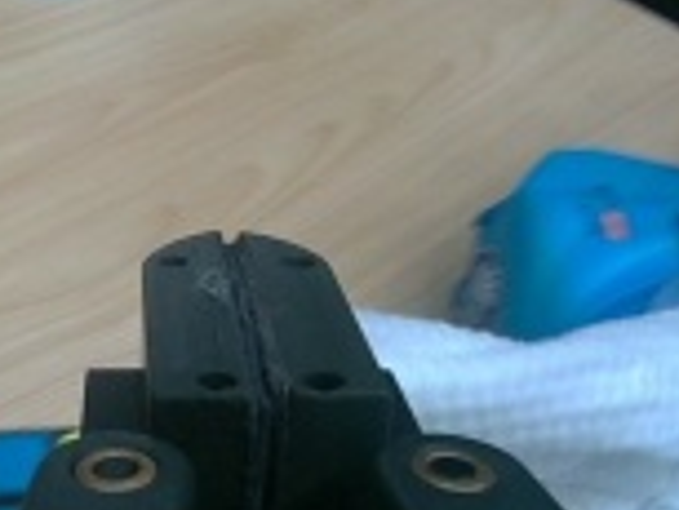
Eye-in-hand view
How far do you reckon the point at x=361, y=126 is from the pack at x=623, y=223?
15.2 centimetres
closest to cam between the point at x=197, y=263 and the pack at x=623, y=223?
The point at x=197, y=263
Compare the depth of the point at x=357, y=401 and the point at x=104, y=263; which is closer to the camera?
The point at x=357, y=401
What depth would a depth sensor at the camera report for the point at x=201, y=104?
40.2 centimetres
Please tell me whether the point at x=423, y=272 or the point at x=361, y=126 is farther from the camera.
The point at x=361, y=126
